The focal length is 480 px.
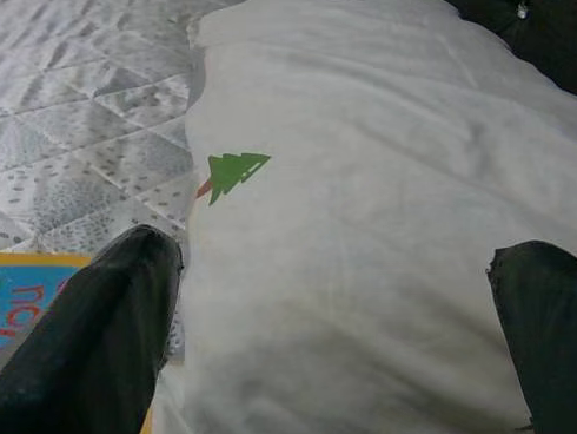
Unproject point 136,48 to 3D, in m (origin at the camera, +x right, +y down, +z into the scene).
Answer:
(-0.234, -0.257, 0.749)

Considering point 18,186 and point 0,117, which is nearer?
point 18,186

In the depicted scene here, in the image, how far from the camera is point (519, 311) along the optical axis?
0.090 m

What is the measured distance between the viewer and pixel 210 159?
0.322m

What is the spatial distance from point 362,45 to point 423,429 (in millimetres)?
261

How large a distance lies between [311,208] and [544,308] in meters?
0.174

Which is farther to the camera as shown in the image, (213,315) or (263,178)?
(263,178)

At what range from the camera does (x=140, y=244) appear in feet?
0.287

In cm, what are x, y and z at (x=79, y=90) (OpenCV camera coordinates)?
(-26.4, -16.0, 61.7)

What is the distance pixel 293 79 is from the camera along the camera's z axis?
33.6cm

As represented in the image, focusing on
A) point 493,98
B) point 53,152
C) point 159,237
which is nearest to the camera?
point 159,237

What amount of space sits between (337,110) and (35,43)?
2.000 ft

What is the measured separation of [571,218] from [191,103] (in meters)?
0.353

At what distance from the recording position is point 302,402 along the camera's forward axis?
0.750 feet

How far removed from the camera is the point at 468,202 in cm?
23.3

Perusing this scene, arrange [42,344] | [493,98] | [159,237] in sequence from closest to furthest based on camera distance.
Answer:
[42,344], [159,237], [493,98]

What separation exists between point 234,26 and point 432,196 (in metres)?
0.322

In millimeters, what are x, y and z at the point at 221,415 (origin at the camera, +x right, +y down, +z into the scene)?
(-33, 99, 236)

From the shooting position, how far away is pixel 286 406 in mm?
230

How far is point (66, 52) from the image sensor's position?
703 mm

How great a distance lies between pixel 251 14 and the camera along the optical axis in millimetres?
486

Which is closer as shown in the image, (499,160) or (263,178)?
(499,160)

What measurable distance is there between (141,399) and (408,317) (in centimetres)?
16.1
